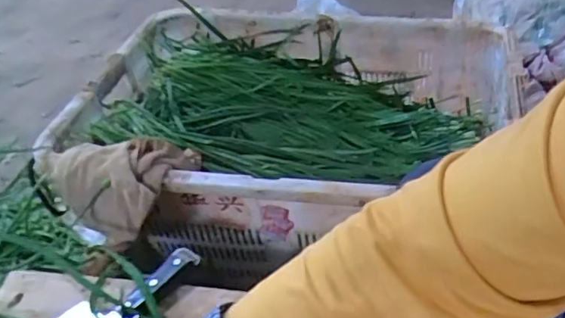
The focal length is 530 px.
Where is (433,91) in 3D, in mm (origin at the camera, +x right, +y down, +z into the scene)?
(319, -143, 1106)

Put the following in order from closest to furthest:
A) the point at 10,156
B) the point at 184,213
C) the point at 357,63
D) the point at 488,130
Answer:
the point at 184,213
the point at 488,130
the point at 357,63
the point at 10,156

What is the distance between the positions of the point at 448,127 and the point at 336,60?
27.8cm

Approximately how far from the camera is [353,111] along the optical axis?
99.2cm

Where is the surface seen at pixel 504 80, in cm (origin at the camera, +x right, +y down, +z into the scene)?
(37.7, -13.3, 87.3)

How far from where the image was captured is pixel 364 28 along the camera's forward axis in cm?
104.4

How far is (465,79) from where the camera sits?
1.04 m

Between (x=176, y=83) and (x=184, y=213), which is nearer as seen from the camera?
(x=184, y=213)

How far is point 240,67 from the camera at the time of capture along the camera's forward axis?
100.1 centimetres

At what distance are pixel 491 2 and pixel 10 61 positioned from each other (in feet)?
4.53

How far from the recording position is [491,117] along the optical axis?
90.2 cm

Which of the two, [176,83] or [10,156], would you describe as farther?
[10,156]

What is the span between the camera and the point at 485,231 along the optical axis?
24.2cm

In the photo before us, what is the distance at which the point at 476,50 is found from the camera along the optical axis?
3.252 ft

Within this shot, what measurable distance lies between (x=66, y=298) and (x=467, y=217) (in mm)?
463

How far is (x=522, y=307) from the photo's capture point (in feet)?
0.84

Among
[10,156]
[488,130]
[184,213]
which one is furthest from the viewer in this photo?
[10,156]

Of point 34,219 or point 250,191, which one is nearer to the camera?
point 250,191

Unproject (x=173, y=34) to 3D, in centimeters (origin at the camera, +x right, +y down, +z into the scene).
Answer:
(-19.9, -23.3, 108.0)

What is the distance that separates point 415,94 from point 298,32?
0.27m

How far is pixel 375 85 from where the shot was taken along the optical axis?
109.4 centimetres

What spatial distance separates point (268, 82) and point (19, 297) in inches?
21.72

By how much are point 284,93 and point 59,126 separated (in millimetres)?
365
